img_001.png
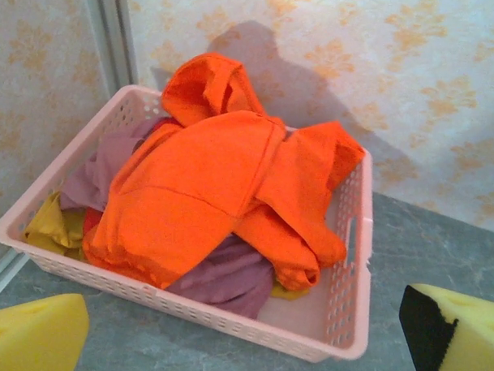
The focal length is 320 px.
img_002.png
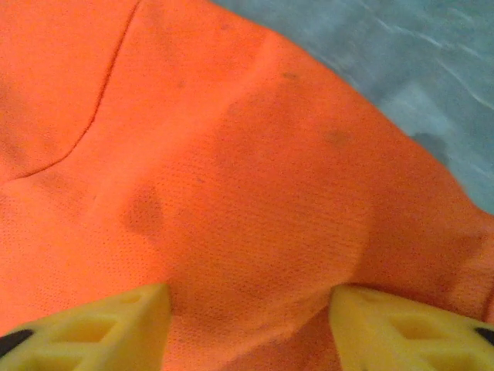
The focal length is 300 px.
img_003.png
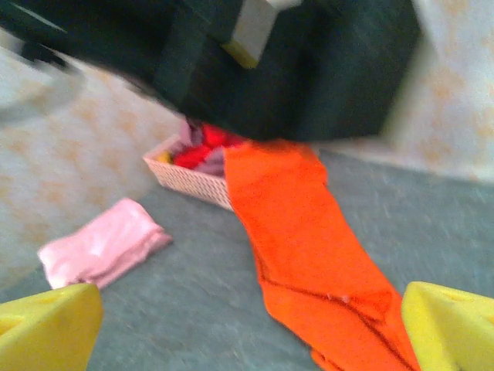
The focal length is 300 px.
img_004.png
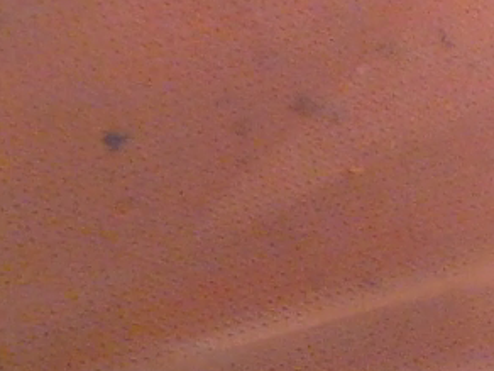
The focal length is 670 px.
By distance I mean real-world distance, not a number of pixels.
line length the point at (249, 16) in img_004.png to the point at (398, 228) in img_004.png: 0.04 meters
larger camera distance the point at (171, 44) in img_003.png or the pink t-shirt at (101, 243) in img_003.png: the pink t-shirt at (101, 243) in img_003.png
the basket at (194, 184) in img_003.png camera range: 0.63 meters
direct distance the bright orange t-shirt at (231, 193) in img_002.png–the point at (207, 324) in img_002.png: 0.04 meters
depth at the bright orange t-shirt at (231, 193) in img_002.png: 0.09 meters
